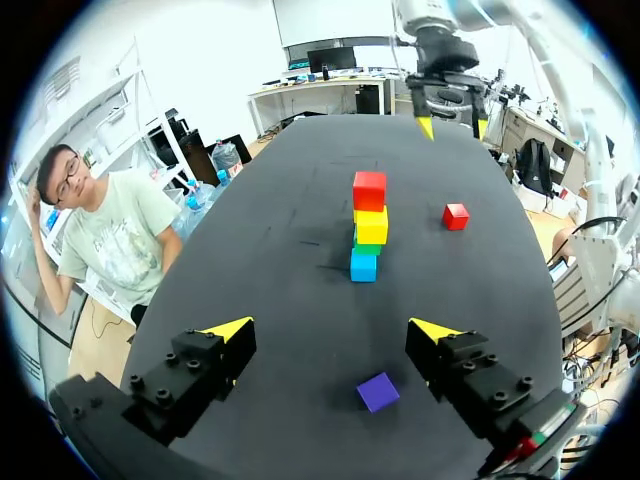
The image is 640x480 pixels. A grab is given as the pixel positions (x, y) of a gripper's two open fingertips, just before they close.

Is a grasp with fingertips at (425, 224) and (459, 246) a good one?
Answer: No

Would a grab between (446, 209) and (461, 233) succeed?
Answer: Yes

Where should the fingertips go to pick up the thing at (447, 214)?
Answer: [[438, 210], [470, 230]]

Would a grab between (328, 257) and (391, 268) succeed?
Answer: No

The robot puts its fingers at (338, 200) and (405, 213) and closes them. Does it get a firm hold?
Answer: Yes

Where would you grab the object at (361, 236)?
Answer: [[343, 212], [397, 216]]

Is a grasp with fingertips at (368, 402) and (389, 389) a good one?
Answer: No

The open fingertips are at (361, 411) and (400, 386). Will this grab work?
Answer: Yes

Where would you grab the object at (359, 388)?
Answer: [[353, 404], [399, 379]]

